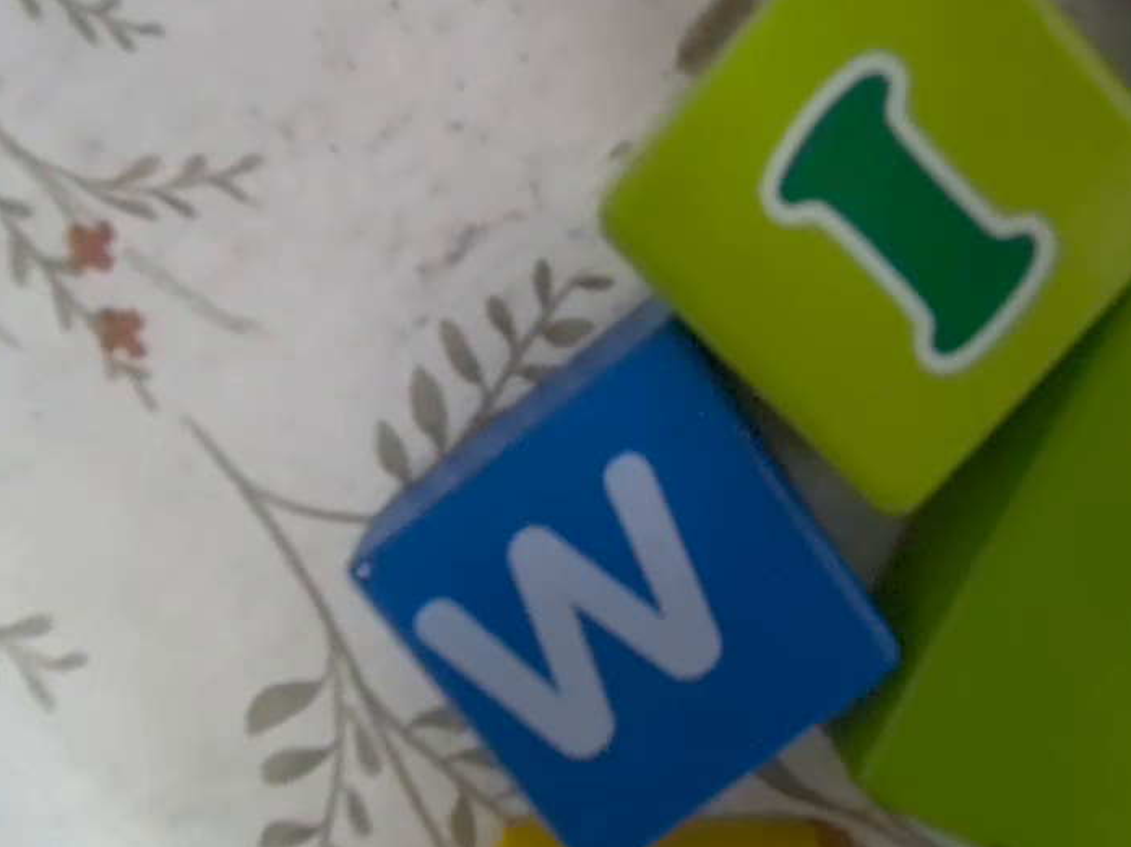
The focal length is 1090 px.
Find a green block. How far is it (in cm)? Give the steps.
Location: (909, 184)
Edges: (731, 366), (1063, 18)
Span in the image = √((1063 - 731)² + (366 - 18)²) = 481 px
Real span ≈ 2.8 cm
Depth = focal length × real span / span in the image = 1090 × 2.8 / 481 = 6.3 cm
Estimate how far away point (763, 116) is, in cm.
6.6
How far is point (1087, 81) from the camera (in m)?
0.07
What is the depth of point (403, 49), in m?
0.08
